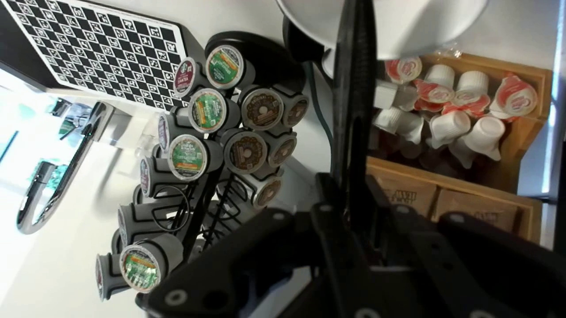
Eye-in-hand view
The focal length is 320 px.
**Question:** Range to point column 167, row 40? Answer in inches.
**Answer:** 17.9 in

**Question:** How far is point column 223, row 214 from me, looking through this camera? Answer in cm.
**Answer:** 39.5 cm

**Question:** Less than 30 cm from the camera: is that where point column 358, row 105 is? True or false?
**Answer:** true

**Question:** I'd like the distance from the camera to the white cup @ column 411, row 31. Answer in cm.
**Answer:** 15.3 cm

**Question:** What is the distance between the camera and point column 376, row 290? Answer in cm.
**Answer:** 7.7 cm

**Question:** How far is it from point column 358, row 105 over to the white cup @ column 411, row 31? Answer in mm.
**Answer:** 56 mm

